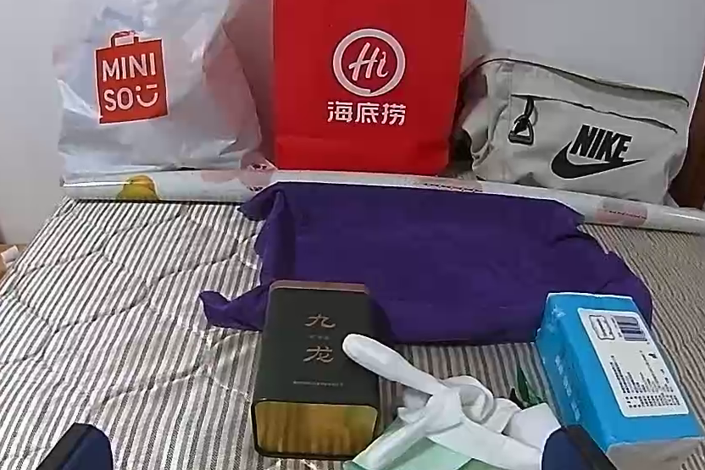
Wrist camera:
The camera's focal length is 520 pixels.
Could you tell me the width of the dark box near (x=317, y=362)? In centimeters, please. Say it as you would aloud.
seven centimetres
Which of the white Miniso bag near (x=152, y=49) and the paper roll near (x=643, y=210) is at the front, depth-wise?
the white Miniso bag
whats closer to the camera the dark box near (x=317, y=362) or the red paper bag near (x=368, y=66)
the dark box
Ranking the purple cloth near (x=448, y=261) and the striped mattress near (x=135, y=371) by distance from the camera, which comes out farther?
the purple cloth
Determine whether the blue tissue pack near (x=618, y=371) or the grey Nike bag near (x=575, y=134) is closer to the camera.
the blue tissue pack
